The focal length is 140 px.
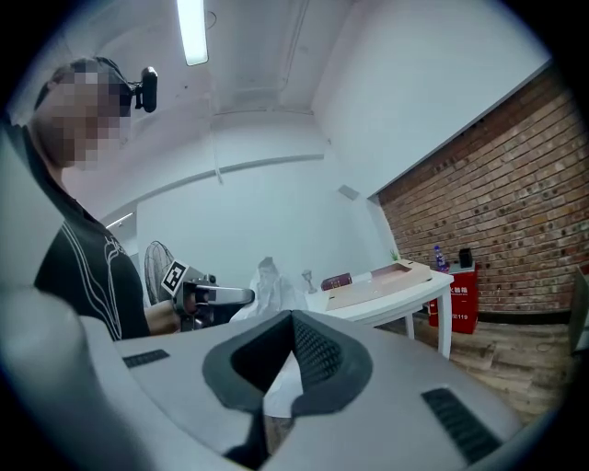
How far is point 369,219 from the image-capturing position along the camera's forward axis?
1373 millimetres

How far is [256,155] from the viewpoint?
4.323 ft

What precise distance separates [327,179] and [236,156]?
1.026 m

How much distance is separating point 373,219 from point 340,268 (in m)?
0.624

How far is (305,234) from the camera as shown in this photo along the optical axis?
1.298m

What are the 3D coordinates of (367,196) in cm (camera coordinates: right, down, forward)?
(77.6, -44.0, 135.9)

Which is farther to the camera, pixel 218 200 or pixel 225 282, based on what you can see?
pixel 218 200

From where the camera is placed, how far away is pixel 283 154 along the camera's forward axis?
1.395m

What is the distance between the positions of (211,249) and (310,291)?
89.8cm

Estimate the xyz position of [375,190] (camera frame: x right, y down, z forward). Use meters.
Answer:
(0.805, -0.471, 1.252)

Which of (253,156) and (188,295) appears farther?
(253,156)

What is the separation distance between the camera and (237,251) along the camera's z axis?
44.67 inches

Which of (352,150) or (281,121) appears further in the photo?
(281,121)

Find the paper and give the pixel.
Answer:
[267, 285]

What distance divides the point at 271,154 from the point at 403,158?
1.259 metres

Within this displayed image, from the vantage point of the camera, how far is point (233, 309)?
221mm

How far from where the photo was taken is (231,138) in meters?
1.298

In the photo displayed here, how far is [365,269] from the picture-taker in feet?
4.504
